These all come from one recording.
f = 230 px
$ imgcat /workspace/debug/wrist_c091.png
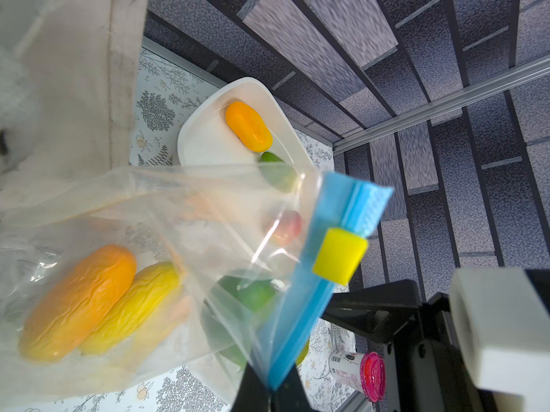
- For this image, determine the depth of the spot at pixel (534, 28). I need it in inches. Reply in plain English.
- The picture puts the spot at pixel (534, 28) at a depth of 18.8in.
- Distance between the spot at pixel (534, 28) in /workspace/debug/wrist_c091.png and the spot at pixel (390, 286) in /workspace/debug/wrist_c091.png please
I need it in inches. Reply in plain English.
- The spot at pixel (390, 286) in /workspace/debug/wrist_c091.png lies at a distance from the spot at pixel (534, 28) in /workspace/debug/wrist_c091.png of about 26.0in.
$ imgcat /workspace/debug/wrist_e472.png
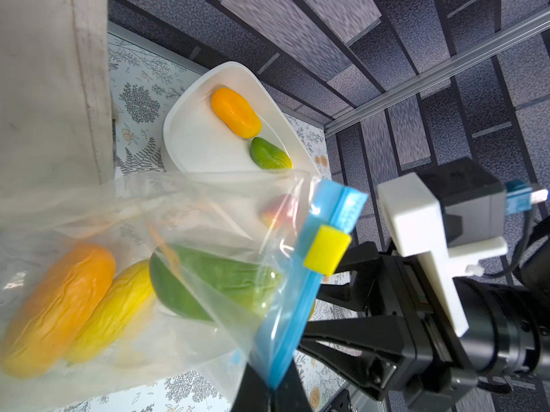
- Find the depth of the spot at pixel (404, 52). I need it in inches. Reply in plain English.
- The spot at pixel (404, 52) lies at roughly 23.1in from the camera.
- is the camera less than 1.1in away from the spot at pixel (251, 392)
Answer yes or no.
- no
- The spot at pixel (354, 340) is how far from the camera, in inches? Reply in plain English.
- The camera depth at the spot at pixel (354, 340) is 5.5in.
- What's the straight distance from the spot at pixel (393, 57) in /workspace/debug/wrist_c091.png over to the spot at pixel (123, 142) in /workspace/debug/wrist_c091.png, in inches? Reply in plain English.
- Straight-line distance, the spot at pixel (393, 57) in /workspace/debug/wrist_c091.png to the spot at pixel (123, 142) in /workspace/debug/wrist_c091.png: 22.6in.
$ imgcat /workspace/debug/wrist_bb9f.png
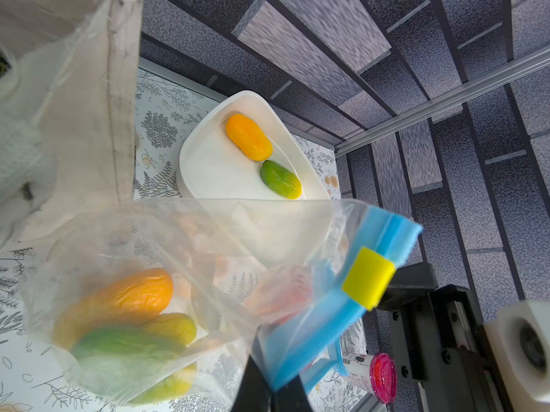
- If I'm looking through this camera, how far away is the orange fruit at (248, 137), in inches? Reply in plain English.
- Relative to the camera, the orange fruit at (248, 137) sits at a depth of 18.8in.
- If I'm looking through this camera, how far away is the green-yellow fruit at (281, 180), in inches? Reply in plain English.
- From the viewpoint of this photo, the green-yellow fruit at (281, 180) is 20.8in away.
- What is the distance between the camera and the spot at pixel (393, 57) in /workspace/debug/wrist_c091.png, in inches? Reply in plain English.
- The spot at pixel (393, 57) in /workspace/debug/wrist_c091.png is at a depth of 20.5in.
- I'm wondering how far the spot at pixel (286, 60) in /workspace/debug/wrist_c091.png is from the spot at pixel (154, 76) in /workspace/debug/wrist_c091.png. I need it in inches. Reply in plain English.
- A string stretched from the spot at pixel (154, 76) in /workspace/debug/wrist_c091.png to the spot at pixel (286, 60) in /workspace/debug/wrist_c091.png would measure 10.7in.
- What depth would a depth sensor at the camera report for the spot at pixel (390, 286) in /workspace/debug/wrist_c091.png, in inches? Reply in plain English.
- The camera's distance to the spot at pixel (390, 286) in /workspace/debug/wrist_c091.png comes out to 6.6in.
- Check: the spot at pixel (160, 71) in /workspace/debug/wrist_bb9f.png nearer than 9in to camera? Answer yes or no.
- no
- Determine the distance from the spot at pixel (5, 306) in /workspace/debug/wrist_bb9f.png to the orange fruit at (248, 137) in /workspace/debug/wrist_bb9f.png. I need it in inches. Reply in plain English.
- The estimated distance from the orange fruit at (248, 137) in /workspace/debug/wrist_bb9f.png to the spot at pixel (5, 306) in /workspace/debug/wrist_bb9f.png is 16.1in.
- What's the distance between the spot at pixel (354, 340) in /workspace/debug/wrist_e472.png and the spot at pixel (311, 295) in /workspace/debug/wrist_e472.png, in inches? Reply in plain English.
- The real-world distance between the spot at pixel (354, 340) in /workspace/debug/wrist_e472.png and the spot at pixel (311, 295) in /workspace/debug/wrist_e472.png is approximately 3.7in.
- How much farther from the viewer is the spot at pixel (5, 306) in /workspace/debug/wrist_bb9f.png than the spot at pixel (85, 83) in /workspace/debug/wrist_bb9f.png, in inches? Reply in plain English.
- The spot at pixel (5, 306) in /workspace/debug/wrist_bb9f.png is more remote from the camera than the spot at pixel (85, 83) in /workspace/debug/wrist_bb9f.png by 4.7in.
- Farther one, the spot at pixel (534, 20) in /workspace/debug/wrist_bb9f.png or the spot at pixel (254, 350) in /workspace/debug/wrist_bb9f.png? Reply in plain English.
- Measured from the camera, the farther of the spot at pixel (534, 20) in /workspace/debug/wrist_bb9f.png and the spot at pixel (254, 350) in /workspace/debug/wrist_bb9f.png is the spot at pixel (534, 20) in /workspace/debug/wrist_bb9f.png.
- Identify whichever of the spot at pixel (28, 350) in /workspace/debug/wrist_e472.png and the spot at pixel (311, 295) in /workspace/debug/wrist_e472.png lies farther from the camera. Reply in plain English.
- When the spot at pixel (28, 350) in /workspace/debug/wrist_e472.png and the spot at pixel (311, 295) in /workspace/debug/wrist_e472.png are compared by camera distance, the farther is the spot at pixel (28, 350) in /workspace/debug/wrist_e472.png.
